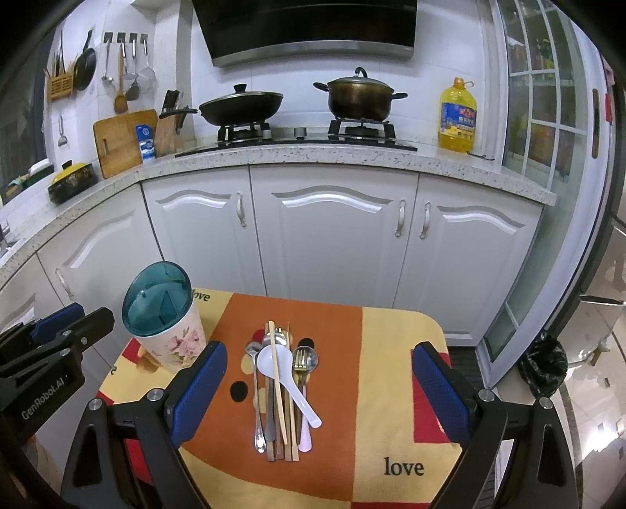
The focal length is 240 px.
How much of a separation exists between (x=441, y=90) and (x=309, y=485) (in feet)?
4.394

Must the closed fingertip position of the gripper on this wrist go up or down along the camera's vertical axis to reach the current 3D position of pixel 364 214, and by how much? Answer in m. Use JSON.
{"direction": "up", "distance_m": 0.206}

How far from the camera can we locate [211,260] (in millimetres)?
810

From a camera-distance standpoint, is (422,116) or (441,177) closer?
(441,177)

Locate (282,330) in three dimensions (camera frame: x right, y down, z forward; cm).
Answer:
(-5.6, 9.0, 41.0)

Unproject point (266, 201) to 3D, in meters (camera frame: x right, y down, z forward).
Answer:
(-0.137, -0.215, 0.643)

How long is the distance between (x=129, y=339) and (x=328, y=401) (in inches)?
31.42

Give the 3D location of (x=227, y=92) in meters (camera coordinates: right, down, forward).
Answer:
(-0.440, -0.936, 0.888)

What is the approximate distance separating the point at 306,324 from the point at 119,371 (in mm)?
371

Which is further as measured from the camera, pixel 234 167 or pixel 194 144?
pixel 194 144

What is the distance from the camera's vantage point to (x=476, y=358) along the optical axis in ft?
2.897

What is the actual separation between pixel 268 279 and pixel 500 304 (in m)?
0.876

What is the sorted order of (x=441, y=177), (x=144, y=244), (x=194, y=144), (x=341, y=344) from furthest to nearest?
(x=194, y=144)
(x=144, y=244)
(x=441, y=177)
(x=341, y=344)

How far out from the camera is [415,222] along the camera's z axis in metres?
0.603

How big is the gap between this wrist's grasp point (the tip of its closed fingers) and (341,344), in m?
0.268

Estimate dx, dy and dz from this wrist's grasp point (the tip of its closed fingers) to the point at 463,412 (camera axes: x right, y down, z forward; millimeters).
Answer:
(49, 8, -69)

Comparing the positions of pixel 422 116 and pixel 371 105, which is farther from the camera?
pixel 422 116

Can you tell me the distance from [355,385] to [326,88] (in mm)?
888

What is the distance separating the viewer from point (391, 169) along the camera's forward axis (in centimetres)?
52.8

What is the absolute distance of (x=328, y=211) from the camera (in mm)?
632

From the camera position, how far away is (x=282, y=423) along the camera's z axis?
0.265 metres

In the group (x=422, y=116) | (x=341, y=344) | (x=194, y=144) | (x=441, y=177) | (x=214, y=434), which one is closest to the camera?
(x=214, y=434)

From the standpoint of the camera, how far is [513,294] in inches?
27.56

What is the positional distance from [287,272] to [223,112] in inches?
24.09

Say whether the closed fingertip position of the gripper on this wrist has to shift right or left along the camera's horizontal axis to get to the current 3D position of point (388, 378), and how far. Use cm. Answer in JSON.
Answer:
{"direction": "right", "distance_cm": 10.9}

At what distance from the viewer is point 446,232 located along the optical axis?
0.599 metres

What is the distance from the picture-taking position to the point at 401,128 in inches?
35.16
